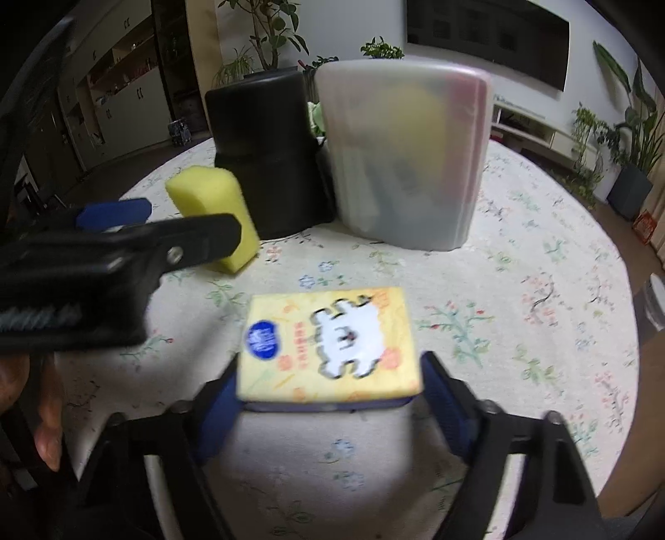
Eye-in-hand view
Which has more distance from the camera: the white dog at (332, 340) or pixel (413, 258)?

Pixel (413, 258).

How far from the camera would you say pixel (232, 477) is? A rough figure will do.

3 inches.

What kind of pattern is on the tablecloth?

Small floral sprigs on white

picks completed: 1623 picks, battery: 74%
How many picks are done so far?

1623 picks

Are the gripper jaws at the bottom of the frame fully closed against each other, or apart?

Apart, with a pack between them

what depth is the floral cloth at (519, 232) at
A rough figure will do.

7 inches.

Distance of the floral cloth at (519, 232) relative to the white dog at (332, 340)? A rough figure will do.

8 inches.

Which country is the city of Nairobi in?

Kenya

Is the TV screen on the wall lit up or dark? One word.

Dark

